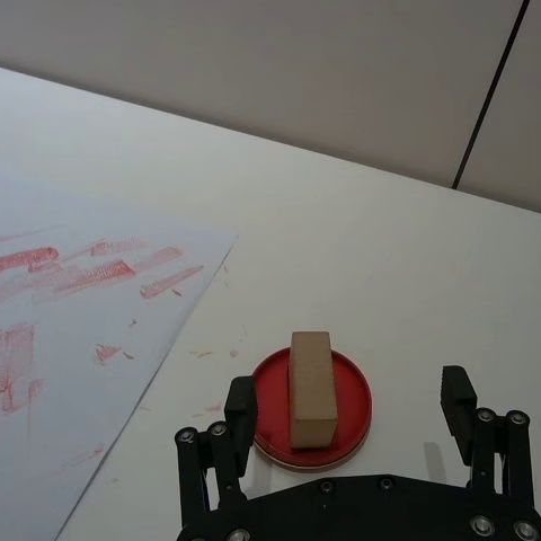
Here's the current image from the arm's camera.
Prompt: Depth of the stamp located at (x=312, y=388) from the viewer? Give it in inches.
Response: 7.6 inches.

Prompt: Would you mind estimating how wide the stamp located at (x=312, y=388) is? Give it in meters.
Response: 0.020 meters.

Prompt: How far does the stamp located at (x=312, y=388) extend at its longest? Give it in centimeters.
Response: 5.3 centimeters.

